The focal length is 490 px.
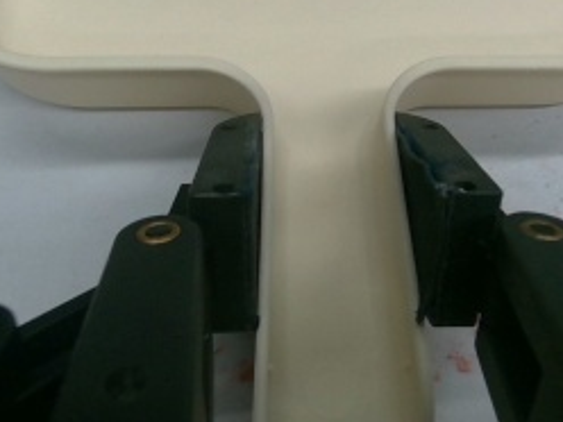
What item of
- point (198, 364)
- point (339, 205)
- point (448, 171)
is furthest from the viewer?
point (339, 205)

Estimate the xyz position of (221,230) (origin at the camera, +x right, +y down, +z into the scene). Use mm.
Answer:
(-9, 3, 75)

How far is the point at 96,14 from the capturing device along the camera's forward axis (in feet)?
0.39

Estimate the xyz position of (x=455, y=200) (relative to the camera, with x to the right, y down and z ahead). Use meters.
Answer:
(0.026, -0.002, 0.072)

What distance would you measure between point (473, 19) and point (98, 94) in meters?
0.09

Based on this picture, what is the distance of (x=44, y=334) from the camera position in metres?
0.07

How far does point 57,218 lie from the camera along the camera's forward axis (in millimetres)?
106

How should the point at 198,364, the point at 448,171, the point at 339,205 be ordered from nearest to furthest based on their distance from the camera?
the point at 198,364 → the point at 448,171 → the point at 339,205

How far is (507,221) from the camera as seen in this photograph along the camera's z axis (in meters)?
0.07

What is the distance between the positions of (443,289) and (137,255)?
4.7 centimetres

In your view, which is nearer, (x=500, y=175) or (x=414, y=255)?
(x=414, y=255)

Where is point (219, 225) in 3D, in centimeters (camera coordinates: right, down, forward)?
(-0.9, 0.2, 7.5)

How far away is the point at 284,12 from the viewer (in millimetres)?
118

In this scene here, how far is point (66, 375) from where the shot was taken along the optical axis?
0.05m

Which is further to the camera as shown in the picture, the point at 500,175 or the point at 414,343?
the point at 500,175

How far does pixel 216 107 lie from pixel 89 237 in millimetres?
38

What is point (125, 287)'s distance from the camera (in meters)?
0.06

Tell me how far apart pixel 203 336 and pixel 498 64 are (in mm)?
75

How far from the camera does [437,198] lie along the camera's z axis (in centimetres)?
7.5

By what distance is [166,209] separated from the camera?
0.10 metres

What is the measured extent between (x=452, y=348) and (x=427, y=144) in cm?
3.7

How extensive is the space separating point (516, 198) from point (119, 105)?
92 mm

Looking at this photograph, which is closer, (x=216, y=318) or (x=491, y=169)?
(x=216, y=318)
